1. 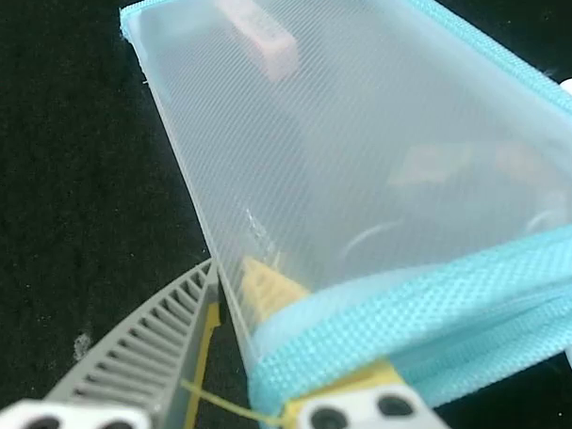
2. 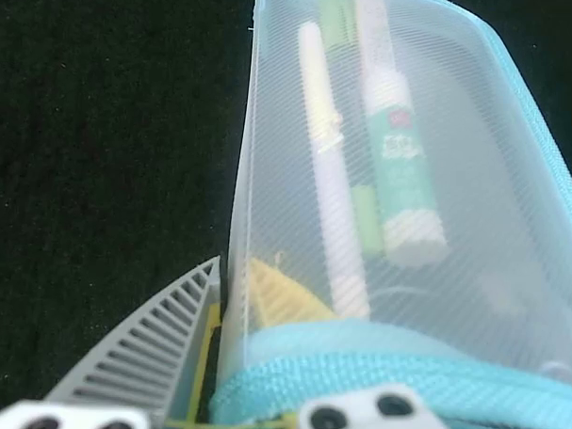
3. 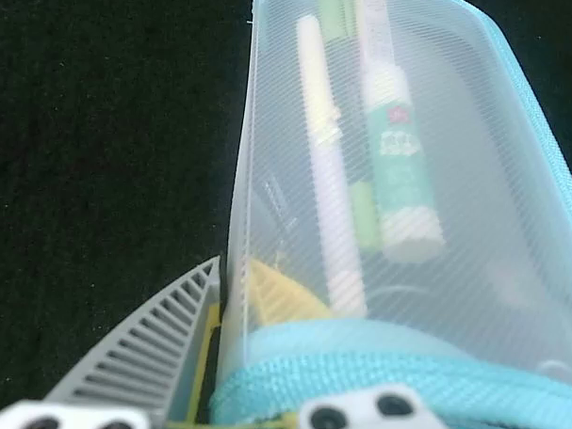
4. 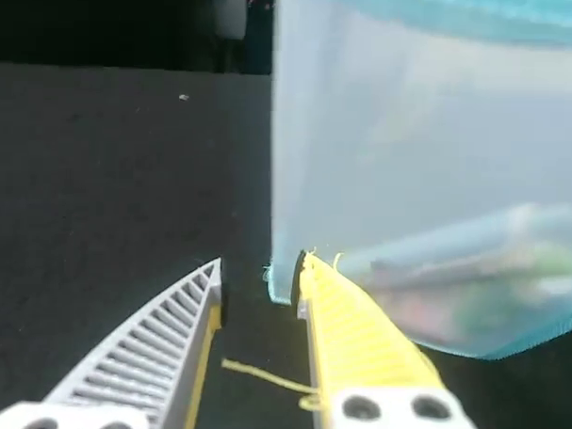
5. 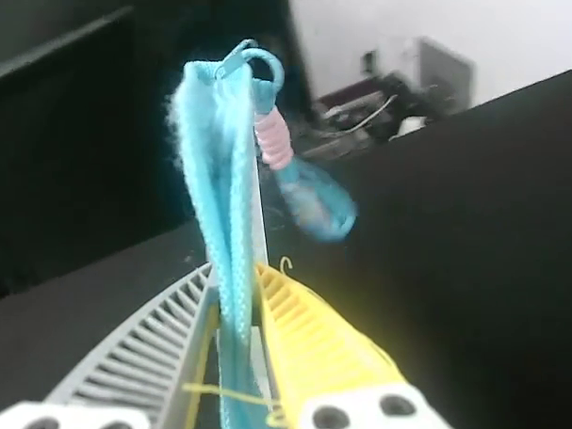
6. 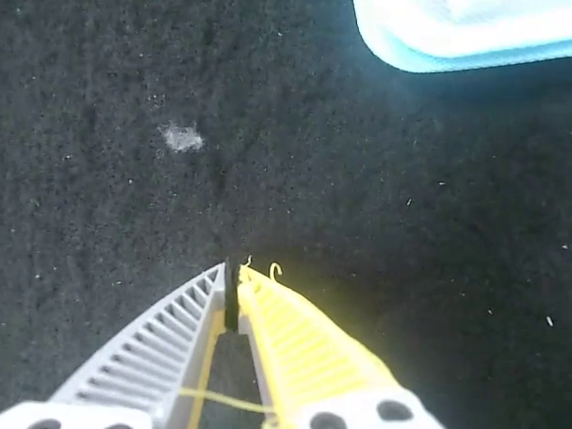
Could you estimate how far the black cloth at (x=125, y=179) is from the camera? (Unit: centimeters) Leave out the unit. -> 17.0
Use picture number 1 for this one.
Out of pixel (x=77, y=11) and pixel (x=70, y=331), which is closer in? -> pixel (x=70, y=331)
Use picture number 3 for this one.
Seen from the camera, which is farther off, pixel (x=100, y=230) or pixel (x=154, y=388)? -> pixel (x=100, y=230)
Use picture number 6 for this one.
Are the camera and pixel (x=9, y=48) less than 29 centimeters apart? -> Yes.
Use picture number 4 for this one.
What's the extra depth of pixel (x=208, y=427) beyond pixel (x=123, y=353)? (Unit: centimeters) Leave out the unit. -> 13.2
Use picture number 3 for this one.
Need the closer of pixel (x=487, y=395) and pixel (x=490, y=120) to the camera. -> pixel (x=487, y=395)
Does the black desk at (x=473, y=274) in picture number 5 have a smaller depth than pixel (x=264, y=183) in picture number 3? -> No.
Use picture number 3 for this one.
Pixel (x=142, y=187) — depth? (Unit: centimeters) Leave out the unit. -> 18.4
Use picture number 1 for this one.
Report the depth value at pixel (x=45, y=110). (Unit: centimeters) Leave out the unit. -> 24.0
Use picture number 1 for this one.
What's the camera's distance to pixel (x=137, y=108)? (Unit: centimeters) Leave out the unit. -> 24.0
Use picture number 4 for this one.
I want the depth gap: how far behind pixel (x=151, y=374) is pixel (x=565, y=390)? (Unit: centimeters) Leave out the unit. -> 14.3
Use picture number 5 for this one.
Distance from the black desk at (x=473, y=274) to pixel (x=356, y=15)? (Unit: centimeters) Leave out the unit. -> 144.0
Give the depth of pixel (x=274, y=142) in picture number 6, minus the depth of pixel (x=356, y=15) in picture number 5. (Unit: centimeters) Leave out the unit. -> -141.5
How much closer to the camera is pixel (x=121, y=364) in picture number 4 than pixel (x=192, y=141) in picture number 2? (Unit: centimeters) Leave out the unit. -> 11.8
